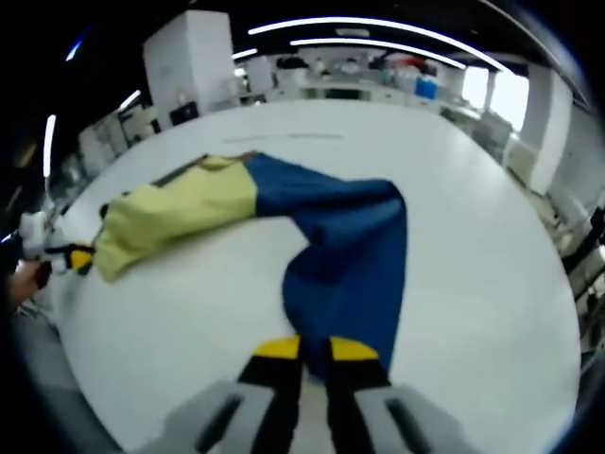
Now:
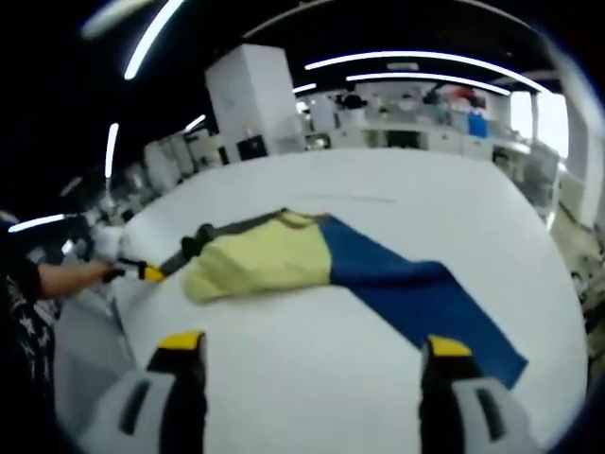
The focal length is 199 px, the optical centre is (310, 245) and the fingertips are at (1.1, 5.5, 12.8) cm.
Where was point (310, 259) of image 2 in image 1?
[232, 193]
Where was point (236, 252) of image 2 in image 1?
[144, 200]
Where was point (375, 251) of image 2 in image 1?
[309, 176]
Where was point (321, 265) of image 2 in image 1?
[245, 196]
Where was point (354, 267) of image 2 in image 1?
[283, 193]
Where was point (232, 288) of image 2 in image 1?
[140, 246]
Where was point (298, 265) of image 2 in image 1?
[218, 200]
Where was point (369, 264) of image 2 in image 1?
[301, 188]
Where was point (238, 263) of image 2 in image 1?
[145, 210]
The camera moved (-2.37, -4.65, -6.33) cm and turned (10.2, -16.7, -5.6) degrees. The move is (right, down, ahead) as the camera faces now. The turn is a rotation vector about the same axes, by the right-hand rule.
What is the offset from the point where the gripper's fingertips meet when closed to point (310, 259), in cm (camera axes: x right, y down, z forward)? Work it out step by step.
Same point in image 1: (232, 193)
Lens distortion: too large to triangulate
Depth ≈ 31.4 cm
Right of the camera = (x - centre x) * depth / focal length = (310 - 310) * 31.4 / 199 = 0.0 cm
Down from the camera = (y - centre y) * depth / focal length = (259 - 245) * 31.4 / 199 = 2.2 cm
From the fingertips = (right, down, depth) - fingertips = (0.0, 2.2, 31.4) - (1.1, 5.5, 12.8) = (-1.1, -3.3, 18.6) cm
Is that point where the fingertips would close? no
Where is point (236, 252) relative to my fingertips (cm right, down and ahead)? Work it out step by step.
Same point in image 1: (144, 200)
Lens distortion: too large to triangulate
Depth ≈ 28.3 cm
Right of the camera ≈ -11.0 cm
Down from the camera ≈ 0.9 cm
From the fingertips = (right, down, depth) - fingertips = (-11.0, 0.9, 28.3) - (1.1, 5.5, 12.8) = (-12.1, -4.6, 15.5) cm
Is that point where the fingertips would close? no
